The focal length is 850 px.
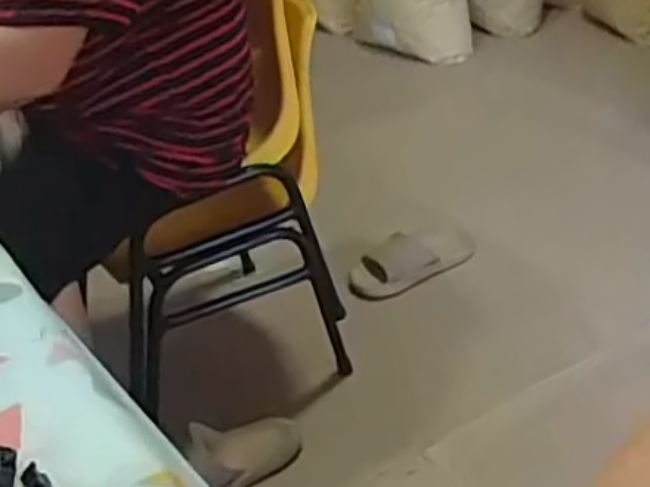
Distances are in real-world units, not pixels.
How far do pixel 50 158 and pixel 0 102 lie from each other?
106 millimetres

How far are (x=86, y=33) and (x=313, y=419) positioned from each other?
70.1 centimetres

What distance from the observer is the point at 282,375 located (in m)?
1.39

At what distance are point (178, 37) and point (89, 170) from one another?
0.19m

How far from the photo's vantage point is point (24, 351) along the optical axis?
54.9cm

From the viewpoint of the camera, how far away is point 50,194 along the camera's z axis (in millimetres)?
1042

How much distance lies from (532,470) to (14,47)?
96.0cm

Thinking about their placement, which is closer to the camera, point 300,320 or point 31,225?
point 31,225

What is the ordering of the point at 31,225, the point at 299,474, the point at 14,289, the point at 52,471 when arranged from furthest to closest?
the point at 299,474 → the point at 31,225 → the point at 14,289 → the point at 52,471

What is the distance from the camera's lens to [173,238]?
1.12 m

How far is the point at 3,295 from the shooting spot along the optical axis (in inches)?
23.82

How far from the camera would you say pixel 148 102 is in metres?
1.01

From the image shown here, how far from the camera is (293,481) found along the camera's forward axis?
1.23m

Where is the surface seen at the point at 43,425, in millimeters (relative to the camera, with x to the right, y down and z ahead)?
(-162, 105, 491)

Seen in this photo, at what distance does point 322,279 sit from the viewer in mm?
1290

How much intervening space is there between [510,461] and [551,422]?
0.337 feet

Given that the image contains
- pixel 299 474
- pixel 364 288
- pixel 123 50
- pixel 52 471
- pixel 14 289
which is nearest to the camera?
pixel 52 471

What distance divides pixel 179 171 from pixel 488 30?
4.457 ft

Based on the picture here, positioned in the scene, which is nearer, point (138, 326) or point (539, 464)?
point (138, 326)

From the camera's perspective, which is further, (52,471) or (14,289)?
(14,289)

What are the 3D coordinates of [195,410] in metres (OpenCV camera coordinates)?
(-0.203, 0.264, 1.346)

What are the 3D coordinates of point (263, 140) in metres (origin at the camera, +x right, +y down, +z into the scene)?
(-0.081, -0.135, 1.118)

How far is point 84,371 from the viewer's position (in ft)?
1.77
